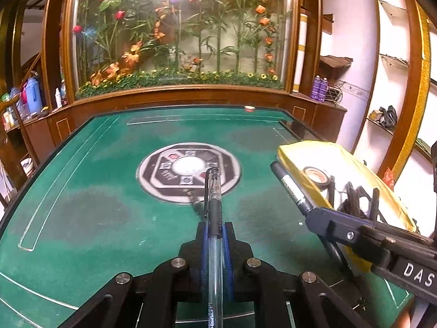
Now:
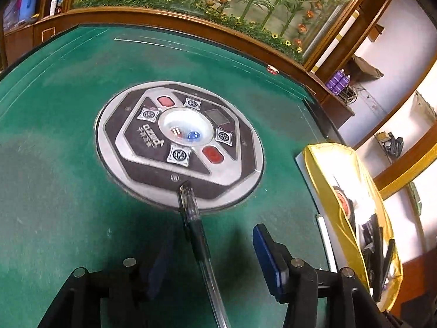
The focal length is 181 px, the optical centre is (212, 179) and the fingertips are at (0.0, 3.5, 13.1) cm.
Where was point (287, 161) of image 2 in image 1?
[262, 167]
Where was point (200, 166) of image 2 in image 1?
[199, 182]
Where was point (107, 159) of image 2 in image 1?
[148, 190]
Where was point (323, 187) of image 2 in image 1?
[294, 169]
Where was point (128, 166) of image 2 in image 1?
[160, 190]
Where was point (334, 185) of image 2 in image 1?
[307, 166]
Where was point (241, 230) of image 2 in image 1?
[227, 207]
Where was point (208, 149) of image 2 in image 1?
[202, 173]
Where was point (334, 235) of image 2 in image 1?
[309, 197]
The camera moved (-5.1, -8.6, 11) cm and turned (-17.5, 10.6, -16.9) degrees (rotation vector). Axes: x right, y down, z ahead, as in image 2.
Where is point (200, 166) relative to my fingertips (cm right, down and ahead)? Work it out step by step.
Same point in image 1: (199, 182)
Lens distortion: small
Without the rotation = (199, 182) rotated by (17.5, -10.6, 16.9) degrees = (172, 116)
Shift in y = 116 − 166 = -50 px
Pixels from centre = 116 − 179 = -63 px
Depth = (focal length × move down − pixels from centre × move ahead) ÷ shift = (181 × (-8.6) − (-63) × 11) ÷ (-50) = (-1556.6 − (-693)) ÷ (-50) = -863.6 ÷ (-50) = 17.3 cm
Right of the camera = (x − centre x) × depth ÷ focal length = (200 − 212) × 17.3 ÷ 181 = -1.1 cm
Down from the camera = (y − centre y) × depth ÷ focal length = (166 − 179) × 17.3 ÷ 181 = -1.2 cm
Offset = (right, down, depth) − fingertips = (-1.1, -1.2, 17.3) − (0.0, 3.5, 13.1) = (-1.1, -4.7, 4.2) cm
Is that point where the fingertips would close? no
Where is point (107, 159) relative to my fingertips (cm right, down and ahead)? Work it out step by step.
Same point in image 1: (148, 190)
Lens distortion: significant, but it mostly cancels in the depth
Without the rotation = (148, 190) rotated by (17.5, -10.6, 16.9) degrees = (112, 105)
Shift in y = 105 − 159 = -54 px
Pixels from centre = 105 − 179 = -74 px
Depth = (focal length × move down − pixels from centre × move ahead) ÷ shift = (181 × (-8.6) − (-74) × 11) ÷ (-54) = (-1556.6 − (-814)) ÷ (-54) = -742.6 ÷ (-54) = 13.8 cm
Right of the camera ≈ -9.2 cm
Down from the camera ≈ -1.7 cm
Offset = (right, down, depth) − fingertips = (-9.2, -1.7, 13.8) − (0.0, 3.5, 13.1) = (-9.2, -5.2, 0.7) cm
Is that point where the fingertips would close? no
